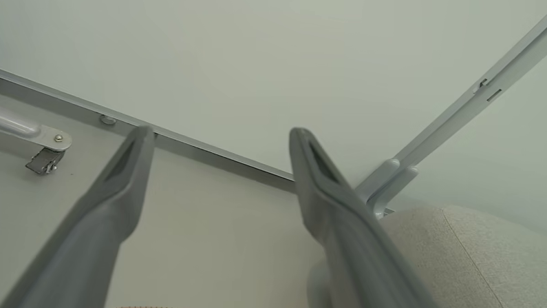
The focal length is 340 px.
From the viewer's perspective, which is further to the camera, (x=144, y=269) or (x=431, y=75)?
(x=431, y=75)

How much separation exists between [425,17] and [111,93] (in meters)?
0.624

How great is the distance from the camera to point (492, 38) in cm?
71.0

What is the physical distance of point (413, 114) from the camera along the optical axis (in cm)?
81.4

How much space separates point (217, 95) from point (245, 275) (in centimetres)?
37.1

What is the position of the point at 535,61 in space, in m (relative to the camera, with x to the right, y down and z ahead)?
(0.547, -0.196, 0.769)

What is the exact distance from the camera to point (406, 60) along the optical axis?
27.93 inches

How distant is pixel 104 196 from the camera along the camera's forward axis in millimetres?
74

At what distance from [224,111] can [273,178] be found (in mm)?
319

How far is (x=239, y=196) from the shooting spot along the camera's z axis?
2.765 ft

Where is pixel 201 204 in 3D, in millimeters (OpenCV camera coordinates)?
(-162, 114, 756)

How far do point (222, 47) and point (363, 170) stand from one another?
50.5 centimetres

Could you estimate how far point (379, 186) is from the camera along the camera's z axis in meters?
0.951

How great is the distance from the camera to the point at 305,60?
0.668 metres

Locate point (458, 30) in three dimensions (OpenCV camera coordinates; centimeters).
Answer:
(35.2, -23.8, 68.3)

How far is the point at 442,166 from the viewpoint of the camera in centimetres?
95.8

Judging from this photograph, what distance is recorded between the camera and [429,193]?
103.5 cm

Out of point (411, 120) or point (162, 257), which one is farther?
point (411, 120)

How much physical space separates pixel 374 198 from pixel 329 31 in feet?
1.720

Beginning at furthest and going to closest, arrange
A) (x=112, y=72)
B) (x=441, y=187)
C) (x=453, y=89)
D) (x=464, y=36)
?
1. (x=441, y=187)
2. (x=453, y=89)
3. (x=464, y=36)
4. (x=112, y=72)

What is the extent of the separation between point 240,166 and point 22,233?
0.549m

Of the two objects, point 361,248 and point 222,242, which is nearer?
point 361,248

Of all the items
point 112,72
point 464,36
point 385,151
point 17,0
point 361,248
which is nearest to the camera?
point 361,248
